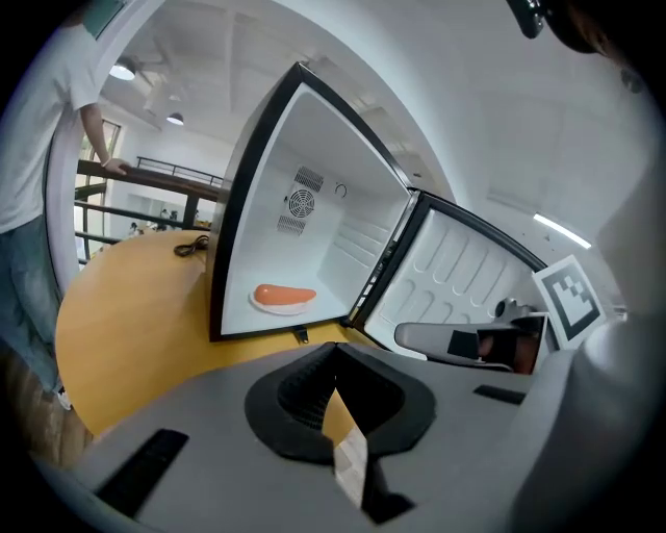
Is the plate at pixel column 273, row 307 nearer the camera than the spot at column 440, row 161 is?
Yes
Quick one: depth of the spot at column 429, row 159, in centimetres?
Roughly 153.5cm
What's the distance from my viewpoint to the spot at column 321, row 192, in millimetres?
Roughly 471mm
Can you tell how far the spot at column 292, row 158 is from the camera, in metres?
Roughly 0.367m
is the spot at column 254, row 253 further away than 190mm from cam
Yes
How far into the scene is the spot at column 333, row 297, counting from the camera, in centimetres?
Roughly 55.3cm
